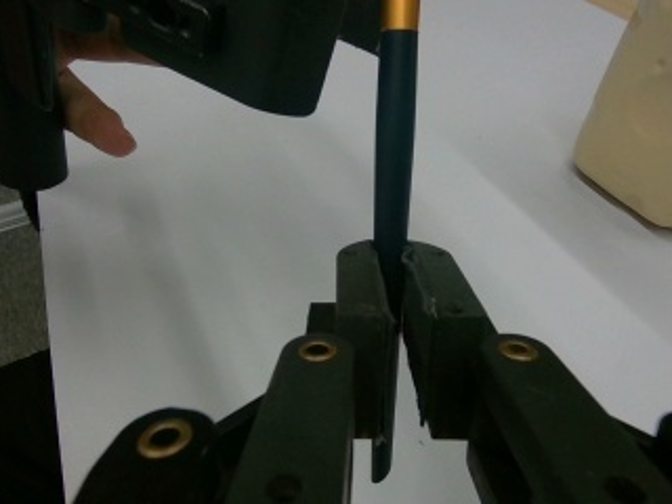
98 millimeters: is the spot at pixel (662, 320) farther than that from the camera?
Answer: yes
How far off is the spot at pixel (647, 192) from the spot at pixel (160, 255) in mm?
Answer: 255 millimeters
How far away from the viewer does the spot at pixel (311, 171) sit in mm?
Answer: 282 millimeters
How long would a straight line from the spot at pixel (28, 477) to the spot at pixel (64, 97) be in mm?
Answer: 222 millimeters
